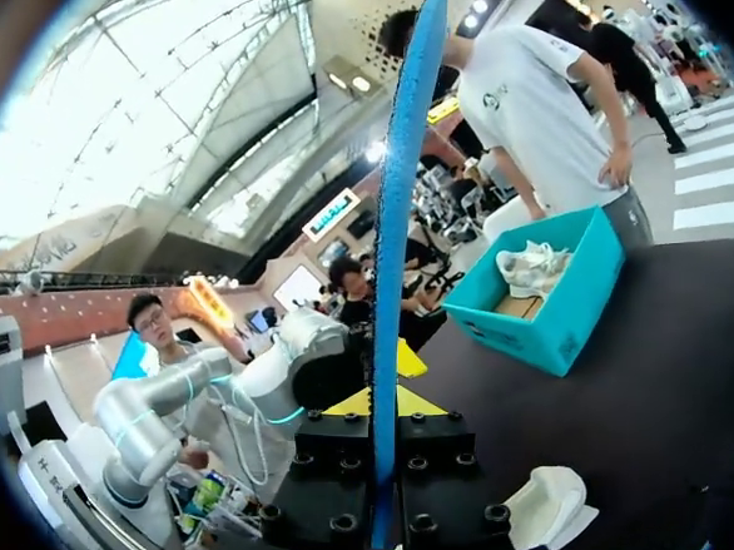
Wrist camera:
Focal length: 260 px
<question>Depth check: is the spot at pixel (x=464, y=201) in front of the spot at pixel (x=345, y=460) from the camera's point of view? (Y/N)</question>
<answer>N.</answer>
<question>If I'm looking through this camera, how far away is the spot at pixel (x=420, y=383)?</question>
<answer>27.7 in.</answer>
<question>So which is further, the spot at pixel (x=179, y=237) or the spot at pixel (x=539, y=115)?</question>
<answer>The spot at pixel (x=179, y=237).</answer>
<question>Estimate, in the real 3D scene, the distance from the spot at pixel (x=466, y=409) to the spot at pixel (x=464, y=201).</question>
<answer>142.4 in.</answer>
